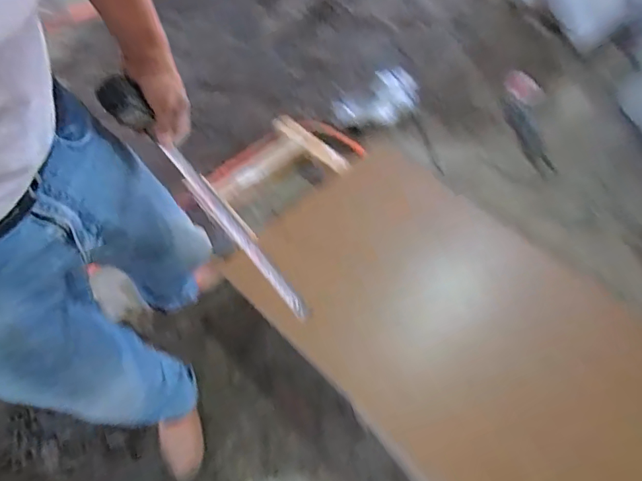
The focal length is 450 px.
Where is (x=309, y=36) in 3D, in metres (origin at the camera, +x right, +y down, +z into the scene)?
(-0.043, -0.758, 1.678)

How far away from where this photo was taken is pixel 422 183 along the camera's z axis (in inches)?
53.37

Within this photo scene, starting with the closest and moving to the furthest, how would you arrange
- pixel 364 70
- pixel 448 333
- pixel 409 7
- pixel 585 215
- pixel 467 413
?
pixel 467 413 → pixel 448 333 → pixel 585 215 → pixel 364 70 → pixel 409 7

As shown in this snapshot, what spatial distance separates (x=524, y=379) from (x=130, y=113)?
950 mm

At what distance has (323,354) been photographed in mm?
1125

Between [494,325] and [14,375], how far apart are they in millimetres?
968

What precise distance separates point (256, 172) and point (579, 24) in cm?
123.3

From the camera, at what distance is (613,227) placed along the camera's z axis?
1.289m

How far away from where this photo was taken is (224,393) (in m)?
1.105

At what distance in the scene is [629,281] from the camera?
1183 millimetres

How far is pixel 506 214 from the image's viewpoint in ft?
4.271

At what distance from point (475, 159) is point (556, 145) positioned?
9.76 inches

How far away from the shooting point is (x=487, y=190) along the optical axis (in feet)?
4.417

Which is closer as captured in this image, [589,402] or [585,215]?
[589,402]

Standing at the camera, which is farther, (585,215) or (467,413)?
(585,215)

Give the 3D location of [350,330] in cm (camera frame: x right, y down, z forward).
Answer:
(7.5, 23.0, 115.7)

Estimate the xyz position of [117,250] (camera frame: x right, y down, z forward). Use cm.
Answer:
(-28.2, 1.3, 62.6)

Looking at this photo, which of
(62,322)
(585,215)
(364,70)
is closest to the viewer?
(62,322)

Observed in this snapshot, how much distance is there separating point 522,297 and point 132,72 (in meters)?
0.973

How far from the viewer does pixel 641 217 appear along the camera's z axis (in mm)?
1412

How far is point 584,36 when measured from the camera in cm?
156.2

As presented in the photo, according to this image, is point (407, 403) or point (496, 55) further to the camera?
point (496, 55)

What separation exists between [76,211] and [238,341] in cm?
71.7
